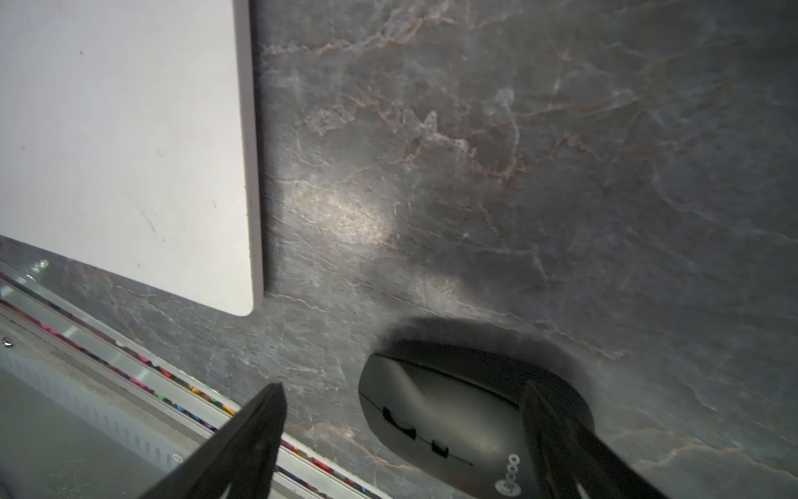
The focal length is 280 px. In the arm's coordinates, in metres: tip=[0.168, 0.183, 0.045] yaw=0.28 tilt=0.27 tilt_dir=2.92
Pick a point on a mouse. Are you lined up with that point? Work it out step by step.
Mouse: pixel (439, 394)
Spot straight below the gripper: (421, 333)
Error right in the image ≈ 0.010 m
Error up in the image ≈ -0.014 m
Image right, in the arm's axes = (cos(yaw), sin(yaw)) = (cos(0.28), sin(0.28)) = (0.961, 0.276)
Image up, in the arm's axes = (-sin(yaw), cos(yaw)) = (-0.276, 0.961)
Move = error right * image right + error up * image up = 0.010 * (0.961, 0.276) + (-0.014) * (-0.276, 0.961) = (0.013, -0.011) m
Target = tip + move = (0.168, 0.183) + (0.013, -0.011) = (0.181, 0.172) m
Distance to move = sqrt(0.013^2 + (-0.011)^2) = 0.017 m
Lined up (within 0.02 m)? 0.017 < 0.02, so yes
